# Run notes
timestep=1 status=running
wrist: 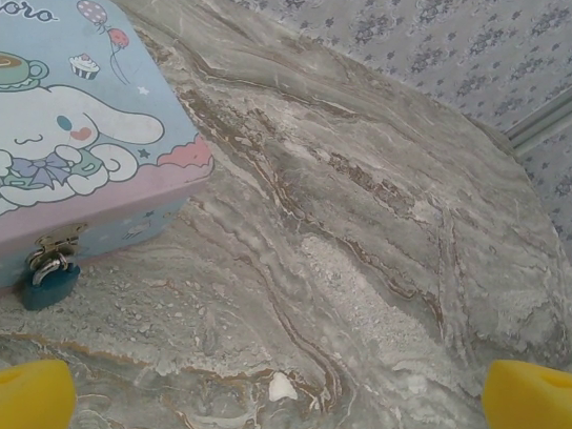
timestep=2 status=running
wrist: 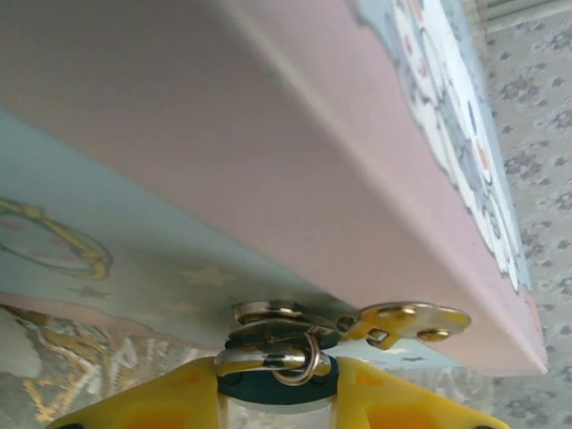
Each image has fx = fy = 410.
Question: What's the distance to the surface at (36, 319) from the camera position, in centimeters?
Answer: Somewhere near 9.9 cm.

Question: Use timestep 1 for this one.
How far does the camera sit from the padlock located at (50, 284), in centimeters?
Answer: It's 19.2 cm away.

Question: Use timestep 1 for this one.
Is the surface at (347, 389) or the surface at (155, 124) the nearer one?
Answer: the surface at (155, 124)

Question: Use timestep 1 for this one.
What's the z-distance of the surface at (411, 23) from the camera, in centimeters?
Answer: It's about 57.2 cm away.

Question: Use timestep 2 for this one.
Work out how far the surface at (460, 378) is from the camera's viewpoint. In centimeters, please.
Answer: 41.1 cm from the camera.

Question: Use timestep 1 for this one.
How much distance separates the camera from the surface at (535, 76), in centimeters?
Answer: Depth: 70.3 cm.

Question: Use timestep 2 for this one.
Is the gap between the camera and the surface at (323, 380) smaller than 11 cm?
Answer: yes

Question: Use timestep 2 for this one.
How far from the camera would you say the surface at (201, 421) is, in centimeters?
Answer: Depth: 6.4 cm.

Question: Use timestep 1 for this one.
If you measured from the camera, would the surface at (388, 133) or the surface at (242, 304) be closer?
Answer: The surface at (242, 304) is nearer.

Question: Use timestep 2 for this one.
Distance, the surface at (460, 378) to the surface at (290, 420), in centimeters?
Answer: 29.6 cm or so.

